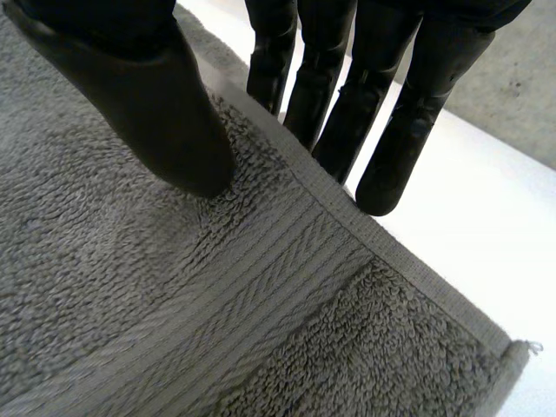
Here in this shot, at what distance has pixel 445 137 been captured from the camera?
47.0 cm

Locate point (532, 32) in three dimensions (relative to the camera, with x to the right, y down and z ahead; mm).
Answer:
(354, -239, 467)

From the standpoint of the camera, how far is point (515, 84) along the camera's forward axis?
49.7 cm

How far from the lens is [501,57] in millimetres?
497

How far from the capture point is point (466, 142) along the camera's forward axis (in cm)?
47.8

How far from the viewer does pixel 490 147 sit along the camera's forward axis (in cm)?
49.0

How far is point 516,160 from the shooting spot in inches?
19.11

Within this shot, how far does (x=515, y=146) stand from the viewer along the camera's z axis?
0.520 metres

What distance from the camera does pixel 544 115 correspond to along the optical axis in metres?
0.488

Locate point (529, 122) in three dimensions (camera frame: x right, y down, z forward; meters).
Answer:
(0.376, -0.124, 0.501)

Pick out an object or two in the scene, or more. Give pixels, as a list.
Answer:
- towel [175, 304]
